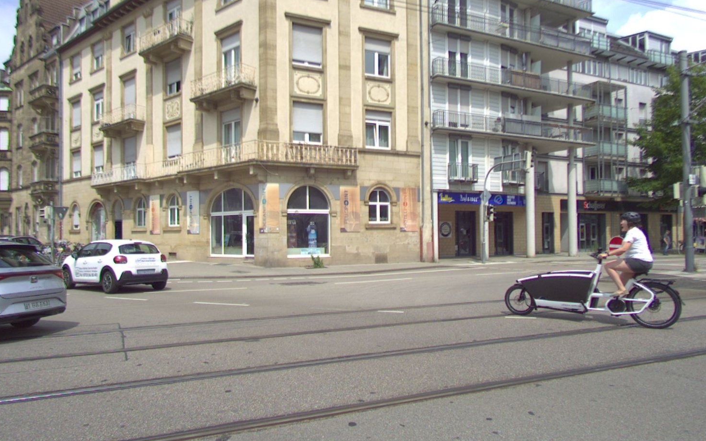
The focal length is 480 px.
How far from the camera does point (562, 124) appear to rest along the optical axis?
100ft

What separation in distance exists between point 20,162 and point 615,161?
165 ft

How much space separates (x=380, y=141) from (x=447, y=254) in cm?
997

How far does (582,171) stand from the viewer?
38.2 m

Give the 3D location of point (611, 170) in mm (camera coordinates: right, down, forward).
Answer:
(20440, -3850, 39527)

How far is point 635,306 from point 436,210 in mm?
18741

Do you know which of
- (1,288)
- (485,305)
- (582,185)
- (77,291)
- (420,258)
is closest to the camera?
(1,288)

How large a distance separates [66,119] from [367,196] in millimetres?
25777

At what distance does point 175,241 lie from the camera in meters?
26.0

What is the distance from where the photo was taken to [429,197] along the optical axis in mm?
25951

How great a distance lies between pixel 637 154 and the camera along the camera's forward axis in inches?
1635

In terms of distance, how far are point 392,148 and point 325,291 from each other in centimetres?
1370

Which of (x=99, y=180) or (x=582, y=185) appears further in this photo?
(x=582, y=185)

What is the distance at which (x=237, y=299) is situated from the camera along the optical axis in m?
11.0

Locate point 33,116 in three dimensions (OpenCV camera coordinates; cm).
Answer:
(-2695, -858, 3905)

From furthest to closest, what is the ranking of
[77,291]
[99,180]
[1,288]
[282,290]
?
[99,180] > [282,290] > [77,291] > [1,288]

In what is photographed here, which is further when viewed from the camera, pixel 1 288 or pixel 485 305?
pixel 485 305

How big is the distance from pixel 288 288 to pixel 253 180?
9.64 meters

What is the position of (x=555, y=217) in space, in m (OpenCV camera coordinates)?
(14.88, -0.19, 36.47)

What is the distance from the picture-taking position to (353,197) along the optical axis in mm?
23664

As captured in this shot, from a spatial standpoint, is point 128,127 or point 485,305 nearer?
point 485,305

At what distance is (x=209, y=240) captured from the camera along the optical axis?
24.5 metres

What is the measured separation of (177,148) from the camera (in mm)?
26358
